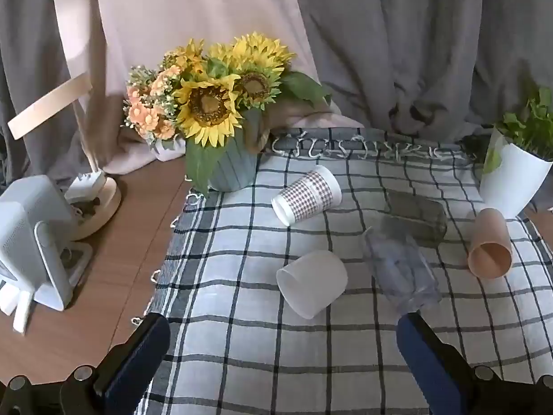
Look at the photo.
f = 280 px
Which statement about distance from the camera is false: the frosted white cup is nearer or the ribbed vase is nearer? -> the ribbed vase is nearer
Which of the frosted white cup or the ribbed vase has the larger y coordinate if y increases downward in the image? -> the frosted white cup
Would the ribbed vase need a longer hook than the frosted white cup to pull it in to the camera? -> yes
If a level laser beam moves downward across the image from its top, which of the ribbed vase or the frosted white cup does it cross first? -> the ribbed vase
